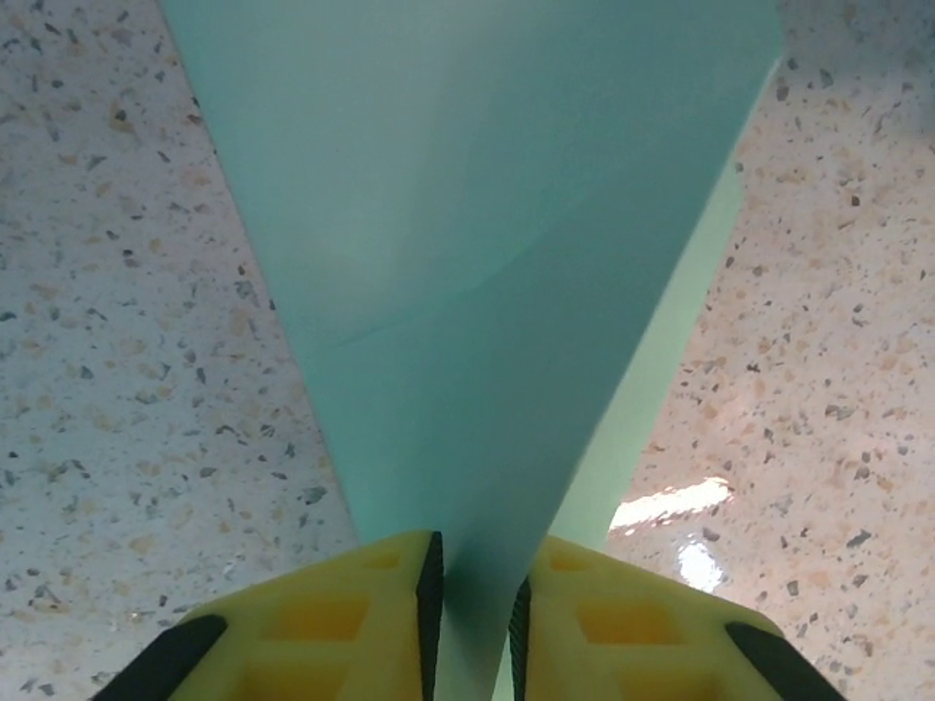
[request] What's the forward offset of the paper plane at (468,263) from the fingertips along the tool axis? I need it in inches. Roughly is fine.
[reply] ~2 in
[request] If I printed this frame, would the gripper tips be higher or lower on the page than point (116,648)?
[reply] higher
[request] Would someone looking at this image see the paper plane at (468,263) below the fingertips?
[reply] no
